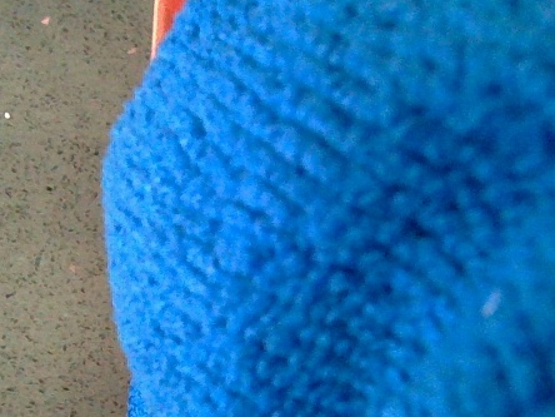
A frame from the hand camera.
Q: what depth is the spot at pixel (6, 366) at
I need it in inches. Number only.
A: 11.0
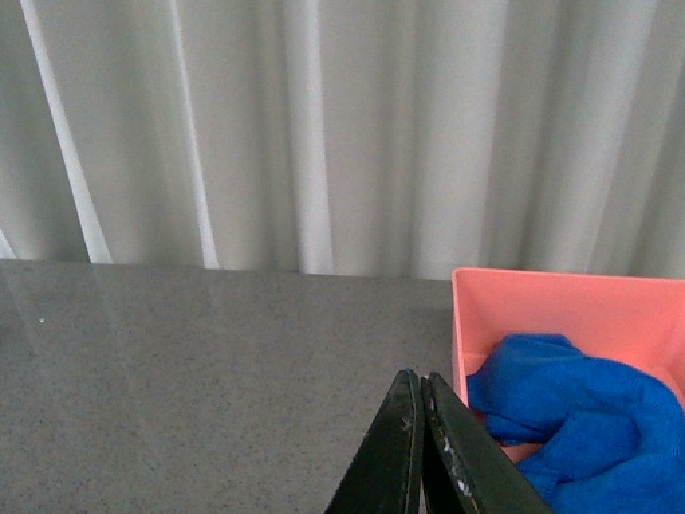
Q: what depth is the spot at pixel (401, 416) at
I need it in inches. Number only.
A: 3.2
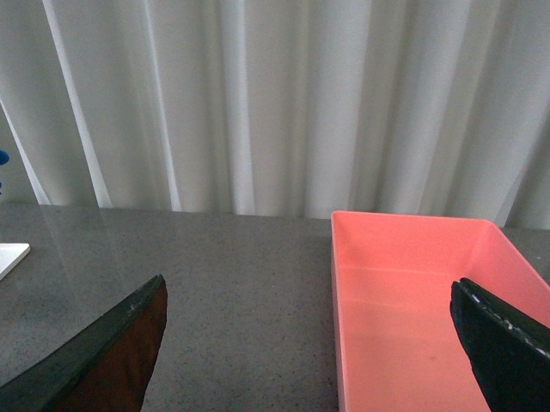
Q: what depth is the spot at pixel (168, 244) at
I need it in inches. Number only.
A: 25.0
